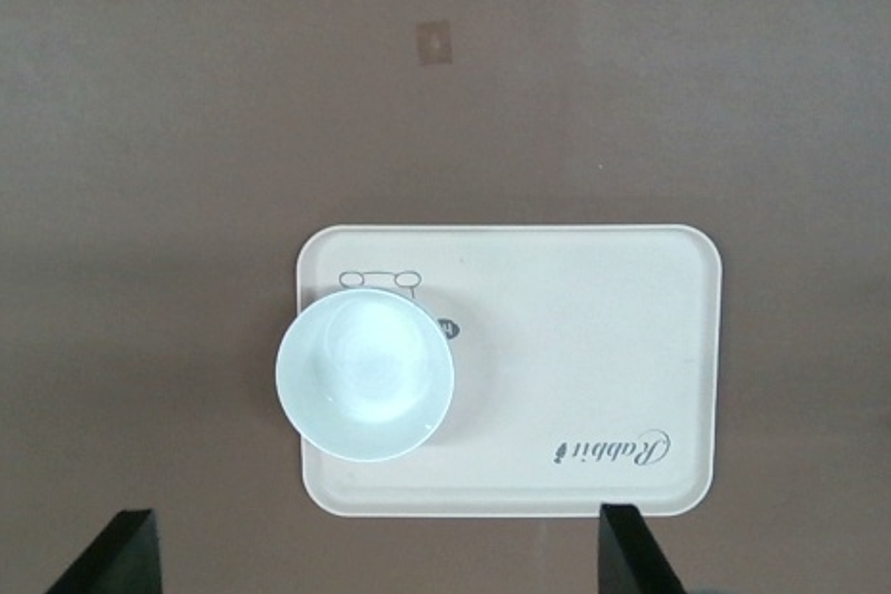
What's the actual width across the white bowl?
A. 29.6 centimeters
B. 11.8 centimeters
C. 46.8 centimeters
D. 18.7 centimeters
B
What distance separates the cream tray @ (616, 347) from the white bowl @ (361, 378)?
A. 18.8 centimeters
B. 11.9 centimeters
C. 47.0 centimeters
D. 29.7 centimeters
A
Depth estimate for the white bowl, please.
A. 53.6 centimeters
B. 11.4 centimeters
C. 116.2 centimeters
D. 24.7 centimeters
A
